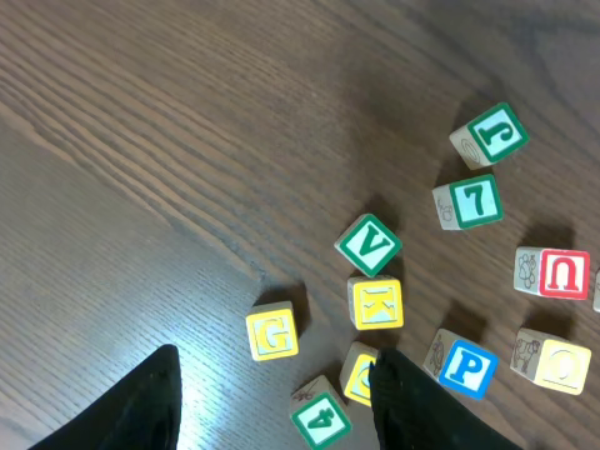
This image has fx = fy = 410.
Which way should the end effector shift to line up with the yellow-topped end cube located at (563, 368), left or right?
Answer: right
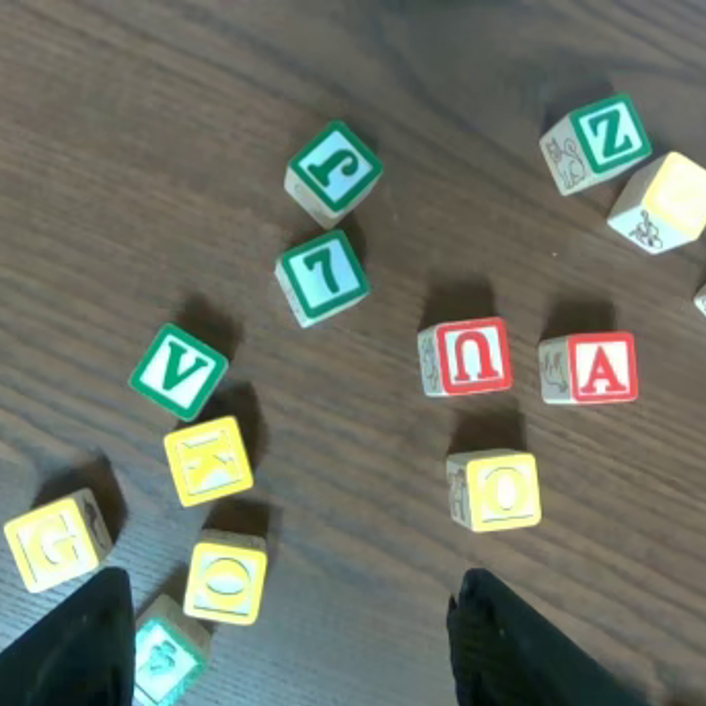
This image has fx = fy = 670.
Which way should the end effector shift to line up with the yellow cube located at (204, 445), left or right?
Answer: left
